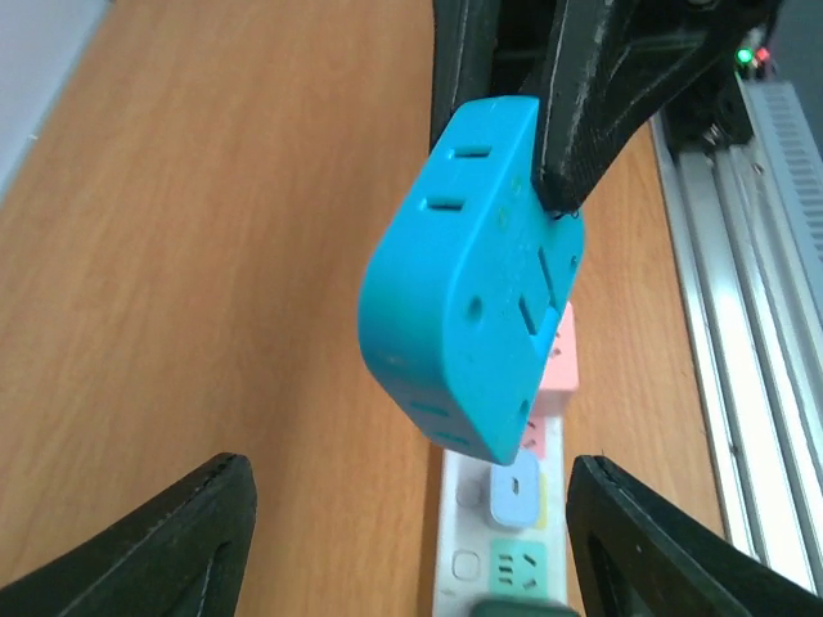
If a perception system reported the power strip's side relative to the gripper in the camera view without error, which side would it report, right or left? right
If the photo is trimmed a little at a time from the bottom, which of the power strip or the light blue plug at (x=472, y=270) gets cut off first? the power strip
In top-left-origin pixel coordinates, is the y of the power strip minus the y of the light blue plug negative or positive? positive
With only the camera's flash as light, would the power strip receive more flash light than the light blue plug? no
